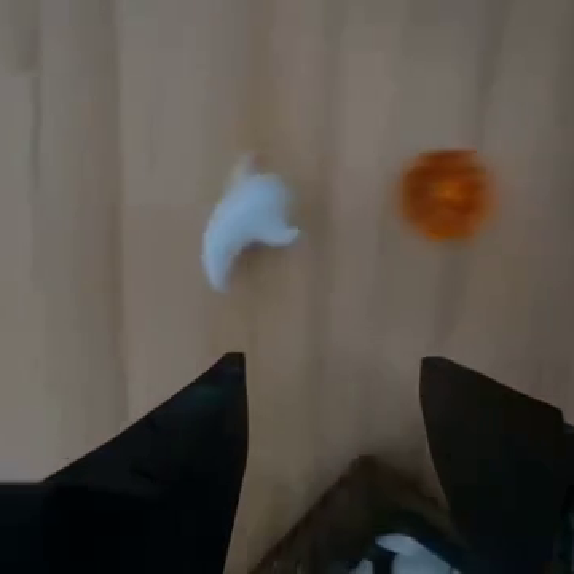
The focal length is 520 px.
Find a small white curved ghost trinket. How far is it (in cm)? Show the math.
Location: (251, 214)
Opposite edges: (203, 246), (285, 186)
Apparent span = √((285 - 203)² + (246 - 186)²) = 102 px
Real span ≈ 2.8 cm
Distance from the camera = focal length × real span / apparent span = 520 × 2.8 / 102 = 14.3 cm
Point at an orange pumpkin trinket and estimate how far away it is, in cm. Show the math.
Location: (445, 185)
Opposite edges: (447, 150), (447, 239)
Apparent span = 239 - 150 = 89 px
Real span ≈ 2.3 cm
Distance from the camera = focal length × real span / apparent span = 520 × 2.3 / 89 = 13.4 cm
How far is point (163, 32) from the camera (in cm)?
12.9
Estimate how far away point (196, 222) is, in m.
0.139
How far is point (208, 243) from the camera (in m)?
0.140
